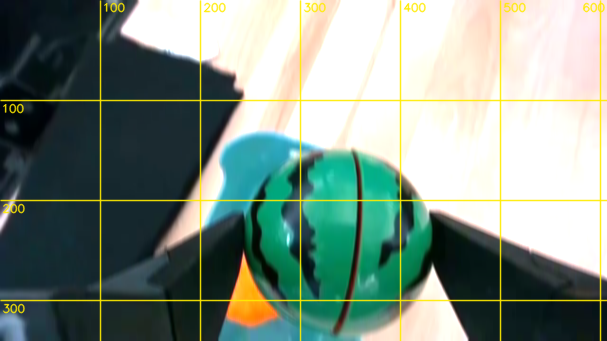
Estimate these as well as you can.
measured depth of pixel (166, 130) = 23 centimetres
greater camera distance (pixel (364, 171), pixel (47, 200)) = Pixel (47, 200)
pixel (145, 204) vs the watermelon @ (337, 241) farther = Pixel (145, 204)
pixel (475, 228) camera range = 9 centimetres
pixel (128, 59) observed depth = 24 centimetres
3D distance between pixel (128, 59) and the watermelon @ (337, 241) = 25 centimetres
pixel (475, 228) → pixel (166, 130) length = 22 centimetres
